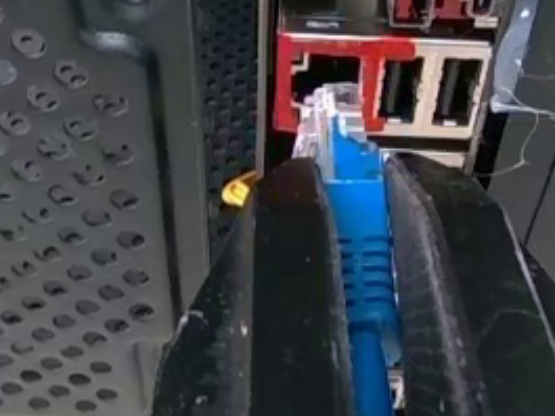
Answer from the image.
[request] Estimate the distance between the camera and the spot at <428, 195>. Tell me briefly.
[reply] About 0.08 m.
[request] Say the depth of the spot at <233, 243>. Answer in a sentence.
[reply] The spot at <233, 243> sits about 0.08 m away.
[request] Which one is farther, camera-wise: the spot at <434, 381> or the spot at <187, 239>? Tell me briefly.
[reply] The spot at <187, 239>.
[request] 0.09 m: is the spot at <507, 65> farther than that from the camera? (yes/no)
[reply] yes
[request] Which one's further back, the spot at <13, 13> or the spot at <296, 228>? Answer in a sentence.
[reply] The spot at <13, 13> is further away.
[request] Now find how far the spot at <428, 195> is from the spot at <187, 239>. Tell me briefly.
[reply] Best guess: 0.08 m.
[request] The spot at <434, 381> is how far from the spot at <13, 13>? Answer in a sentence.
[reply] I get 0.08 m.
